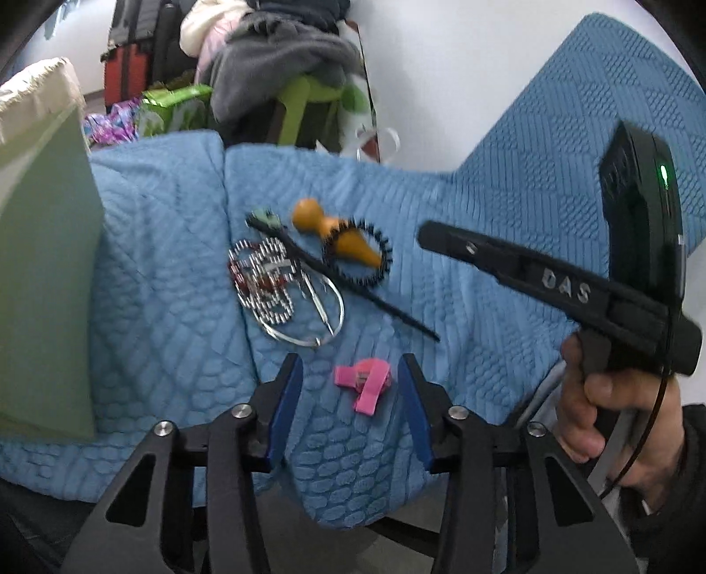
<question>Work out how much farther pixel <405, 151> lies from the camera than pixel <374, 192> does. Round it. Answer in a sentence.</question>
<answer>I'd say 0.30m.</answer>
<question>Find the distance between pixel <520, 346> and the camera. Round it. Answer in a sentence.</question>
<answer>Pixel <520, 346> sits about 0.26m away.</answer>
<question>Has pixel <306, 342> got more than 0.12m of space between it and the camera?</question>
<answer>yes</answer>
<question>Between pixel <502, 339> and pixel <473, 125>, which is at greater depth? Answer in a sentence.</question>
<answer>It would be pixel <473, 125>.</answer>
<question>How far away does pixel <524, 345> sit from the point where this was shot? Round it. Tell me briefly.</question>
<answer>About 0.26m.</answer>
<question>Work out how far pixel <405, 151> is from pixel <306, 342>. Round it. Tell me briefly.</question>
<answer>0.60m</answer>
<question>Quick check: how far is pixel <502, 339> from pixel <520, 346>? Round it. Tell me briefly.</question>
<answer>Straight line: 0.03m.</answer>
